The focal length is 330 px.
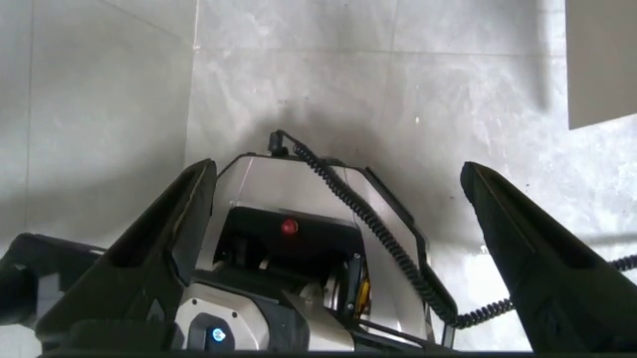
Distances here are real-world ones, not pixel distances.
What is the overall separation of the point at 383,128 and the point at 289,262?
36.2cm

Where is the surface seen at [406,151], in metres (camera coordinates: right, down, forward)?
(0.197, -0.060, 0.724)

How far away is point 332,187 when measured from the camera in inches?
20.98

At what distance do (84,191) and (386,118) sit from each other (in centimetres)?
68.9

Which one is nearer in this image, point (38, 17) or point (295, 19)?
point (38, 17)

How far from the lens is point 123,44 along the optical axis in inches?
28.88

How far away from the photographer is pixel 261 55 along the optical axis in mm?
846

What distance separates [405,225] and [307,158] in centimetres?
19.4

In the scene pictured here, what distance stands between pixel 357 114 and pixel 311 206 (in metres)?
0.294

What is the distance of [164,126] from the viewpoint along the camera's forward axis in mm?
886

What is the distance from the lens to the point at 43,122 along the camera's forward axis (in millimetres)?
623

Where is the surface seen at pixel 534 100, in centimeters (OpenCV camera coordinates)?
(41.9, -15.0, 62.7)

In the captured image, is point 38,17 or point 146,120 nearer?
point 38,17

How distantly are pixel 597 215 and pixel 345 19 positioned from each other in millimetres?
649

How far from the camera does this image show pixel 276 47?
0.828 m

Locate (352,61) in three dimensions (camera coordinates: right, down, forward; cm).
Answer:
(8.2, -27.3, 75.8)

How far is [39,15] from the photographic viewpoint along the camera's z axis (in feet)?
1.909

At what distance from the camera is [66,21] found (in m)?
0.621

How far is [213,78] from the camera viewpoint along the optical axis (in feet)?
2.983

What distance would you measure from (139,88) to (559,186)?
3.080 feet
